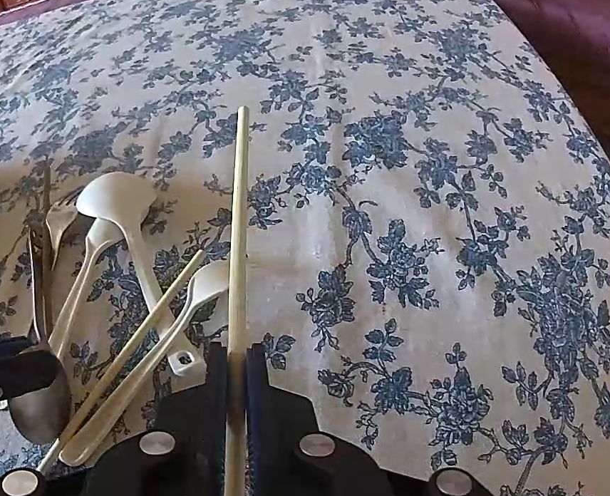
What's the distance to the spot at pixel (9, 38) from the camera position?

Approximately 57.7 cm

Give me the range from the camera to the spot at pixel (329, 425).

Approximately 18.6 cm

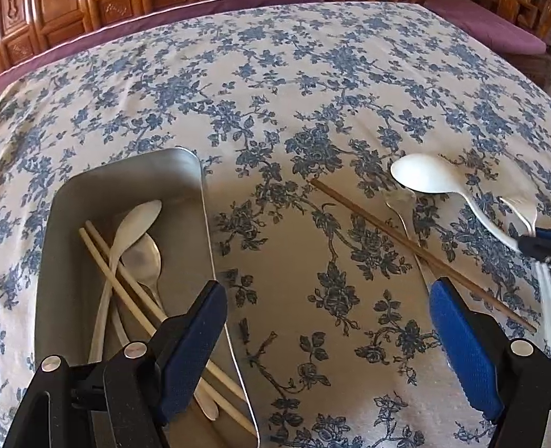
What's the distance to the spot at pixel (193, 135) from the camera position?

Approximately 31.2 cm

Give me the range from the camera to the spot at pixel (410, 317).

Approximately 19.2 cm

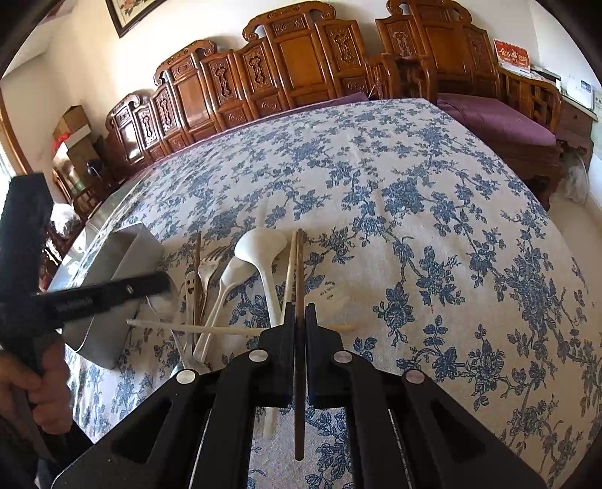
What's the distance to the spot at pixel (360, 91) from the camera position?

Approximately 96.4 cm

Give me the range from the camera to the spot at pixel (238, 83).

Approximately 103.0 cm

